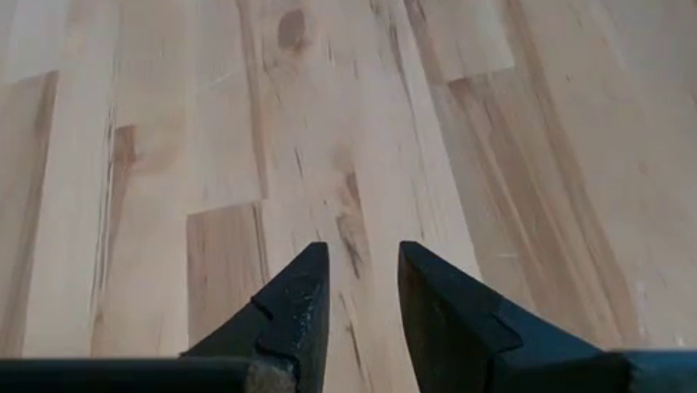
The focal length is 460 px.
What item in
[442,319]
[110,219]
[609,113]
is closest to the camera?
[442,319]

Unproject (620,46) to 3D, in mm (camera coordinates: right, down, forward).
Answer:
(130, -72, 226)

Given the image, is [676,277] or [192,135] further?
[192,135]

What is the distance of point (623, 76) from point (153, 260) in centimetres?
24.1

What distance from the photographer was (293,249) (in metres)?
0.216

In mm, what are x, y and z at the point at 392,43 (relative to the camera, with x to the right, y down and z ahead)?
(23, -82, 249)

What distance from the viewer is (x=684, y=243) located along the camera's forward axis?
0.191 metres

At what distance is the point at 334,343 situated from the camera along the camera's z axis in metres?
0.198

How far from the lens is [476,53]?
23.8 centimetres

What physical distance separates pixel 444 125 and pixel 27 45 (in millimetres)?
283

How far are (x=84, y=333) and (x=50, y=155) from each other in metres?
0.111

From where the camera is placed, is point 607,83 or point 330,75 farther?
point 330,75

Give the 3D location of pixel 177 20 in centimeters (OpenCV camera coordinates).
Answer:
(-10.8, -11.1, 28.2)

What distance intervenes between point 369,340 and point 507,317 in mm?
134

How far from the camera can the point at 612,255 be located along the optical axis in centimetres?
19.3

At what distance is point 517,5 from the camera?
24.5cm

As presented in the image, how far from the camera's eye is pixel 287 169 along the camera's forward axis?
232 mm

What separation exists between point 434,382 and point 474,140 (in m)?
0.156

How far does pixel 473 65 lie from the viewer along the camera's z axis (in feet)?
0.774

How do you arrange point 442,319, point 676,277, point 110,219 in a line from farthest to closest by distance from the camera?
point 110,219, point 676,277, point 442,319

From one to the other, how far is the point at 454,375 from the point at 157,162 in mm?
214

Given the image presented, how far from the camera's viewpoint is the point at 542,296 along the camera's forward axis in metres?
0.192

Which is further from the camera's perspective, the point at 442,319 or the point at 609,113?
the point at 609,113
